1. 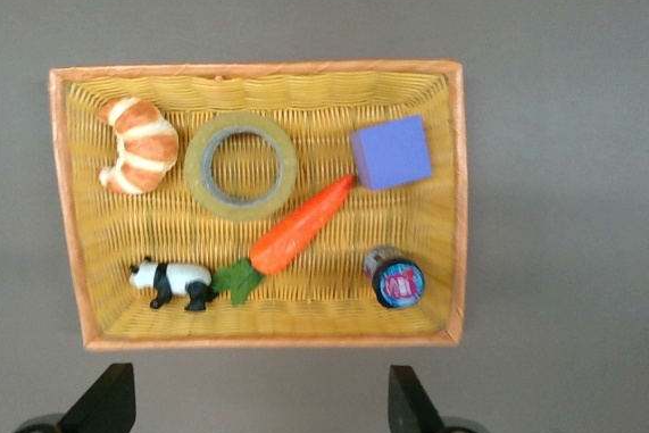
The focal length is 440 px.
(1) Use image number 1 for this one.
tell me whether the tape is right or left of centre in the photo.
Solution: left
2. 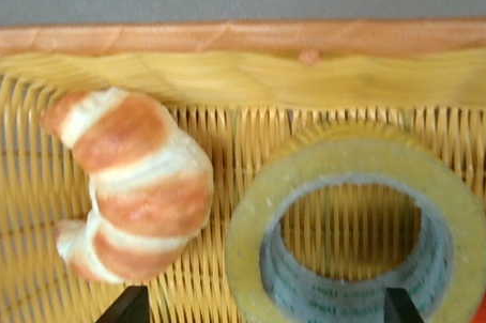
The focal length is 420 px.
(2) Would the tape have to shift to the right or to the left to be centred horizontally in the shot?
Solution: left
